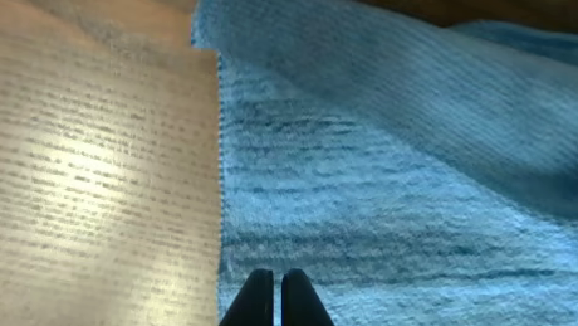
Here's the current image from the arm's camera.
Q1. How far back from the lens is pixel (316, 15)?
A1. Around 122 mm.

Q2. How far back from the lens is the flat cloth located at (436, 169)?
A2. Around 148 mm.

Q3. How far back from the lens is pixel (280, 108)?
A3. Around 136 mm.

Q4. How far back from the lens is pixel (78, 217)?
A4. Around 145 mm.

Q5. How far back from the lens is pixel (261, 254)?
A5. Around 154 mm.

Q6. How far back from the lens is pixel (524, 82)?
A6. Around 134 mm.

